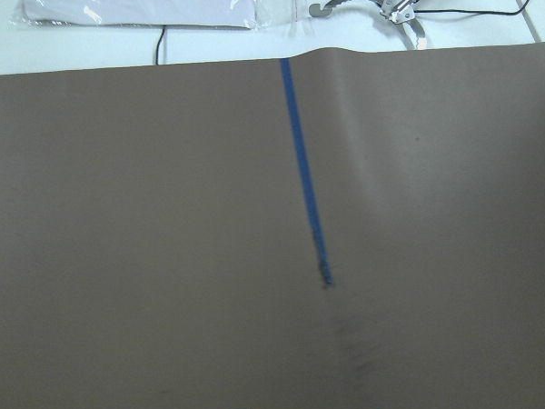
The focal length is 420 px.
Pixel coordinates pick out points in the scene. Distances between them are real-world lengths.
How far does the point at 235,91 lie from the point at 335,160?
0.131 m

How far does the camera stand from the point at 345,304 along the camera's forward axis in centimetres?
36.5

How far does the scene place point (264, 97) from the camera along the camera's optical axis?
0.447 m

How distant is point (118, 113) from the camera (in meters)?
0.435

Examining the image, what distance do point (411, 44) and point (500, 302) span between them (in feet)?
1.323

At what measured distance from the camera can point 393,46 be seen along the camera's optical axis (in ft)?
2.012

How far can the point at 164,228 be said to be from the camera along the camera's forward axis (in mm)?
388

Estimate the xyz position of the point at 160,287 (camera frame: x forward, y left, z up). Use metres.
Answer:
(0.367, 0.097, -0.072)

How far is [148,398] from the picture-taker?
0.333 metres

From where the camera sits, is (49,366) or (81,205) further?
(81,205)

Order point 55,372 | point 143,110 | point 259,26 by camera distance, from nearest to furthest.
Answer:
point 55,372, point 143,110, point 259,26

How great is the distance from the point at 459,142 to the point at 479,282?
0.145 meters

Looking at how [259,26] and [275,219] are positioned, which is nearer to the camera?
[275,219]

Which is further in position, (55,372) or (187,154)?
(187,154)

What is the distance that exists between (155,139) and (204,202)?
0.282 ft

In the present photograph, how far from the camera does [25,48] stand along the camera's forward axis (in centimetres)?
60.5

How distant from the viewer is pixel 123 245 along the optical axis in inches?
14.97

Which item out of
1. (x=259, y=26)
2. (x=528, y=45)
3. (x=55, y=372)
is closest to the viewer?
(x=55, y=372)

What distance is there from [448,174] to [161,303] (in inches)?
11.72

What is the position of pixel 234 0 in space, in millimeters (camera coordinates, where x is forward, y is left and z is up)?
(640, 57, 308)

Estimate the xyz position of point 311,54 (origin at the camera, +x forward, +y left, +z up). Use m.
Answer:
(0.470, -0.043, 0.167)

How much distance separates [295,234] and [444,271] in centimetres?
13.8

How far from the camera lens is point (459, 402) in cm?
33.7
